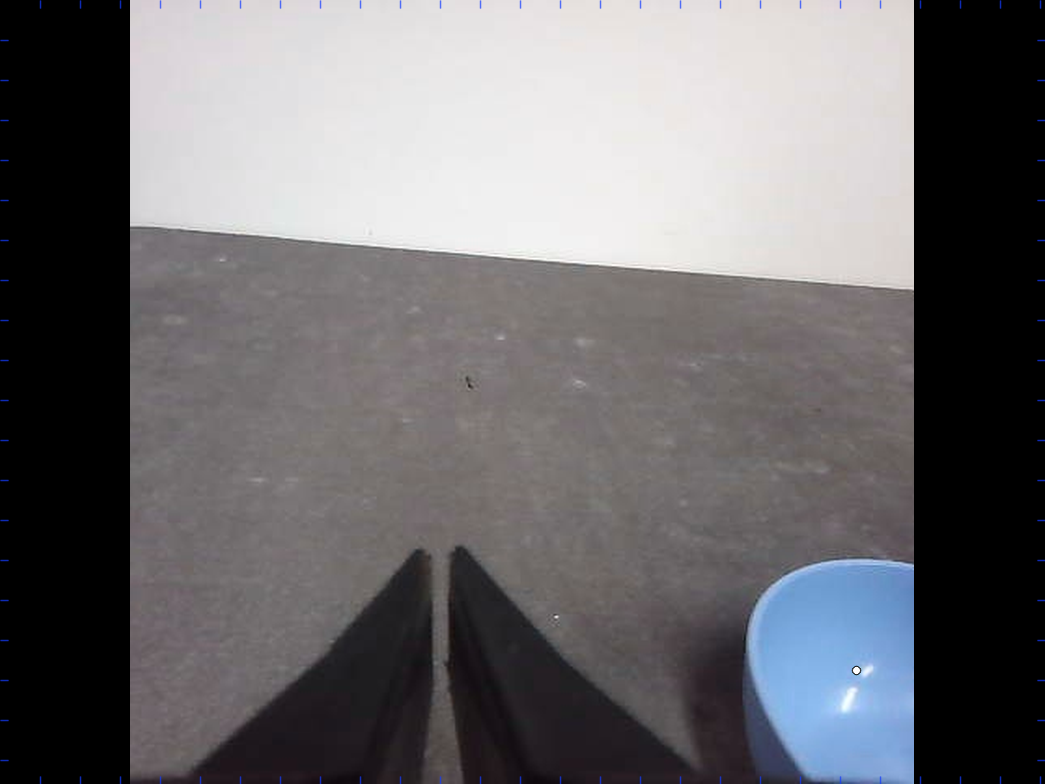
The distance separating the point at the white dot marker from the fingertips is 8.7 inches.
